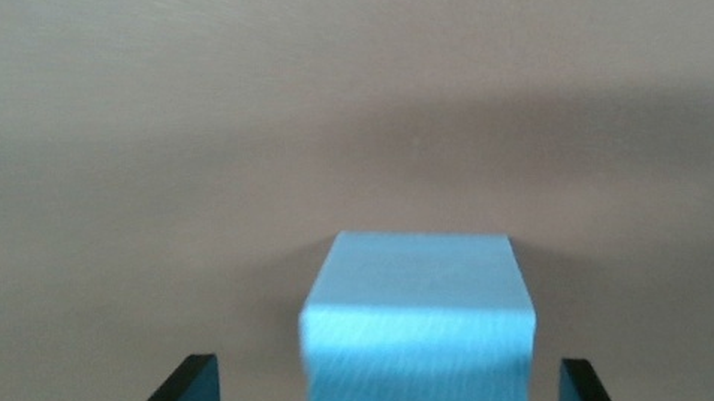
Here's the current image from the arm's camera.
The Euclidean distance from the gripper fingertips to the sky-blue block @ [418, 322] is 1.1 inches.
